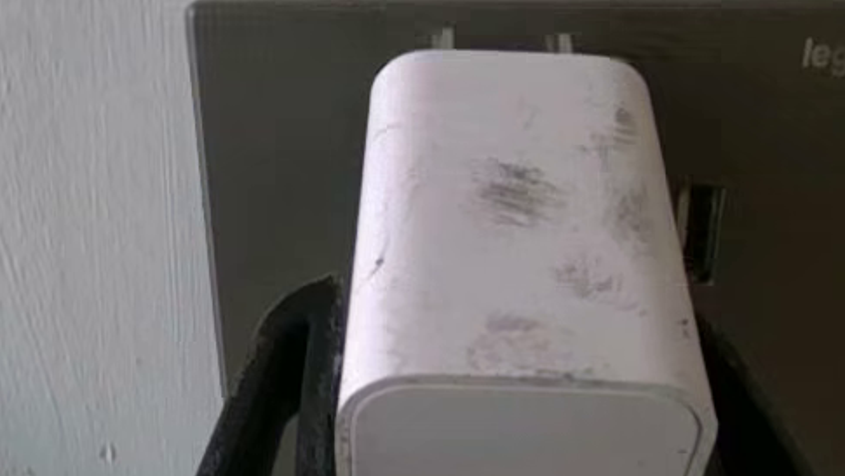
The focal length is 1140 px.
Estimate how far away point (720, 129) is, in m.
0.13
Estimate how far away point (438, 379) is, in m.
0.09
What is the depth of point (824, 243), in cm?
13.3
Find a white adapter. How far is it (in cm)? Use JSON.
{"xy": [521, 361], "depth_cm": 8.7}
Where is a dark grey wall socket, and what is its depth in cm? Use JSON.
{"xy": [793, 79], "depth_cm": 12.5}
